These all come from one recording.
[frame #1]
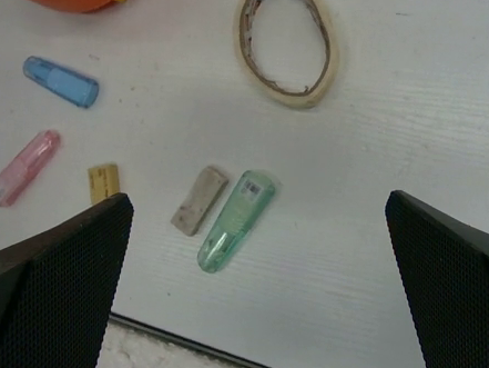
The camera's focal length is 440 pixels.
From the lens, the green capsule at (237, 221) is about 0.329 meters away.
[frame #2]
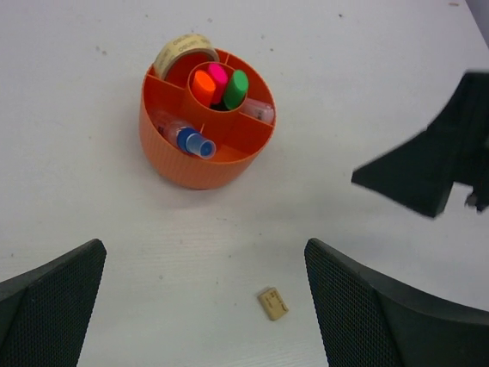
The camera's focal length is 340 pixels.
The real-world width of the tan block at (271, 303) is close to 0.025 meters.
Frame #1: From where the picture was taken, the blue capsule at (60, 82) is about 0.386 meters away.
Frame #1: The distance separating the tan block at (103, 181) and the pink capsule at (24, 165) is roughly 0.088 meters.
